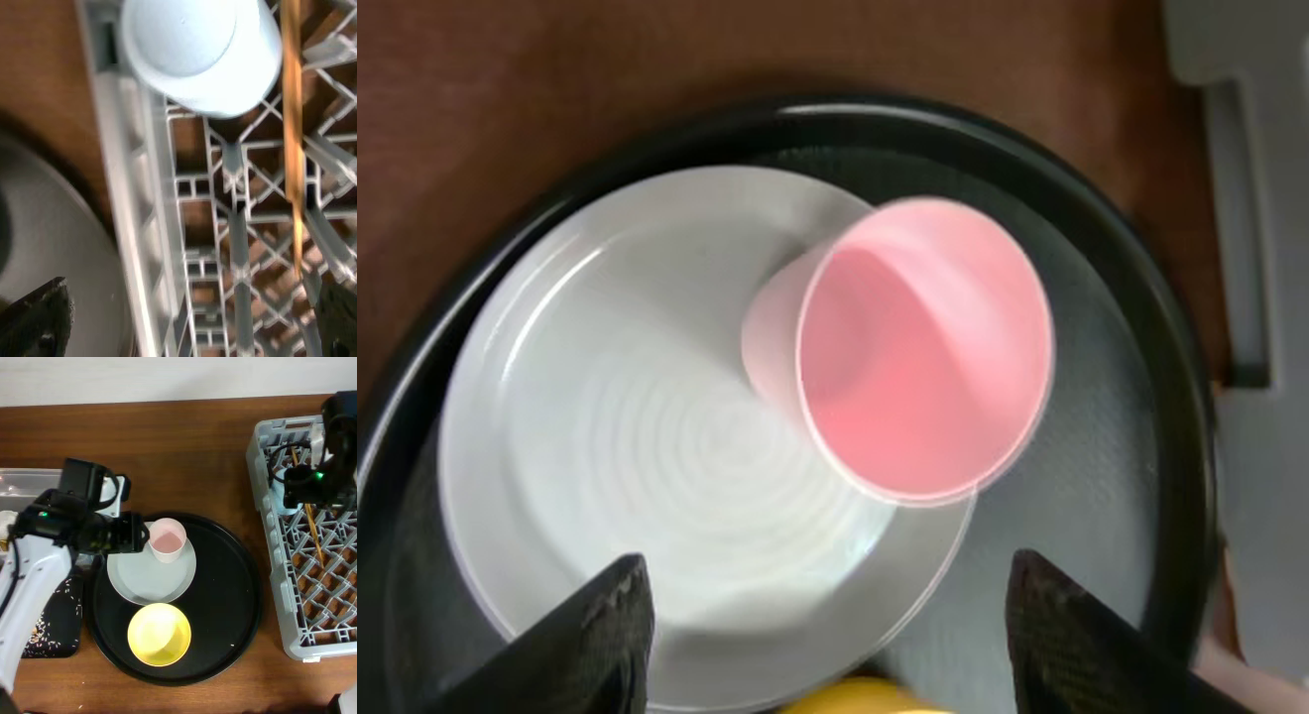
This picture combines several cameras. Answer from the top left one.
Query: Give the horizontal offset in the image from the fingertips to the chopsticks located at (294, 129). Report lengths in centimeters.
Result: Something like 6.5 cm right.
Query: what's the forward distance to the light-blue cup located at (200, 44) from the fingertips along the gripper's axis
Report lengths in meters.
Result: Estimated 0.066 m.
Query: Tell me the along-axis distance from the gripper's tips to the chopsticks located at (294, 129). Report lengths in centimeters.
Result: Still 13.2 cm.
